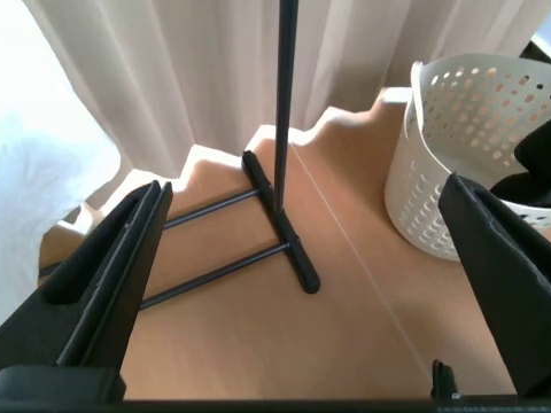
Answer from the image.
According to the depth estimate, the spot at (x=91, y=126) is 22 in from the camera.
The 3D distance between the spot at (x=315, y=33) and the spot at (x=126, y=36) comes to 15 in.
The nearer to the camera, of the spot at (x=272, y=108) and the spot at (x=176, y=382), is the spot at (x=176, y=382).
